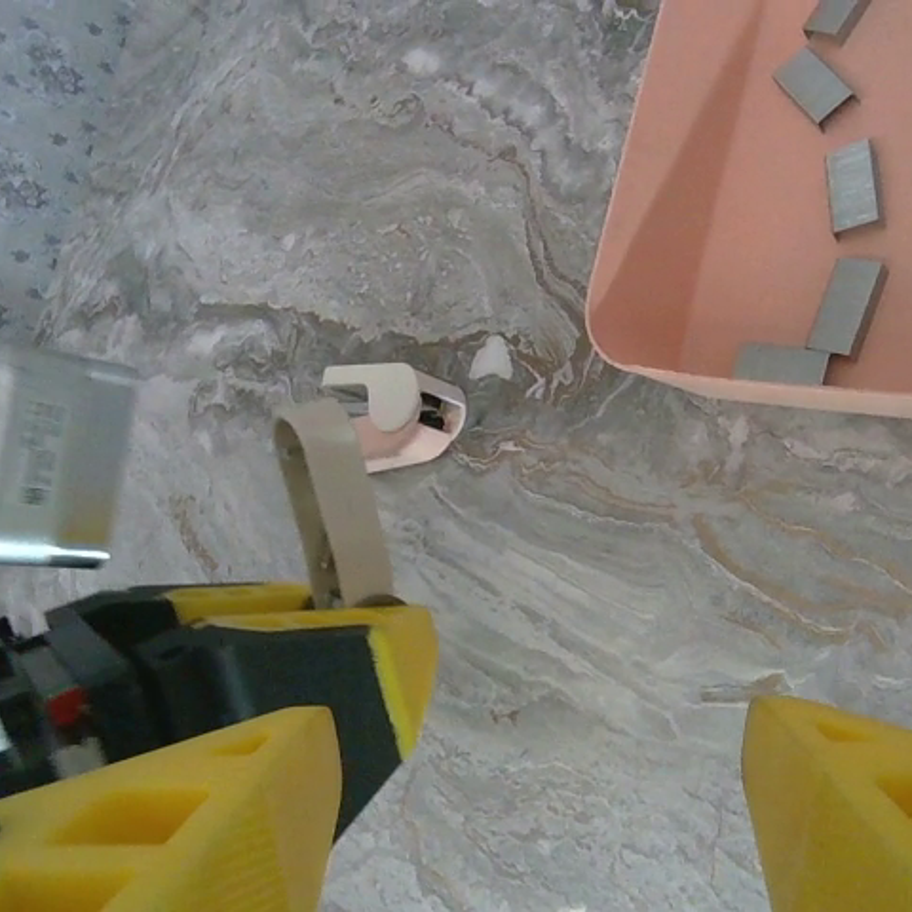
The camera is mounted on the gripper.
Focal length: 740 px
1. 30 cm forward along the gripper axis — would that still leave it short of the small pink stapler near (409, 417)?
No
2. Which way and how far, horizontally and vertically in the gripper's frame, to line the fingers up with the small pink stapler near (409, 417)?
Left 1.7 in, down 1.1 in
